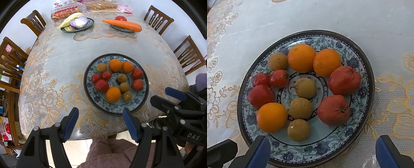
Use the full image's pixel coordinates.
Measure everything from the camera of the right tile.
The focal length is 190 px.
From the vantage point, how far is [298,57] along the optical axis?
216mm

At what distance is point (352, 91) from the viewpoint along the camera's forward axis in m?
0.184

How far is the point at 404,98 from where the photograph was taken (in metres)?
0.186

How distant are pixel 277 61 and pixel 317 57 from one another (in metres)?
0.058

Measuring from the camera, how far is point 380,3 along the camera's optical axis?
0.255m

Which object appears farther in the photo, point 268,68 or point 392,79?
point 268,68

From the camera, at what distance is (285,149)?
20.0 centimetres

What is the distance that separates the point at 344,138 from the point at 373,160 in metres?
0.039

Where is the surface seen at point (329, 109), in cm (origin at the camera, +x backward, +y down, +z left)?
(-17.6, 2.5, -1.8)

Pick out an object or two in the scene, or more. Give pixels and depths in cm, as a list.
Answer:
- blue-patterned plate (305, 159): 18.1 cm

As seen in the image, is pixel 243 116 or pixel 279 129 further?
pixel 243 116

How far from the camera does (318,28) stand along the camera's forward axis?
0.900 feet

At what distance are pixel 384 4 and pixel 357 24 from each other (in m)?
0.059

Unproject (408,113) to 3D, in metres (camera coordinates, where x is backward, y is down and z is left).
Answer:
(-0.177, 0.031, -0.104)

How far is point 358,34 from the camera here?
244 mm

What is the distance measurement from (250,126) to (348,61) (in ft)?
0.487

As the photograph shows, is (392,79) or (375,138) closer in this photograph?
(375,138)

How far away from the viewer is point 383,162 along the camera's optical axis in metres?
0.095
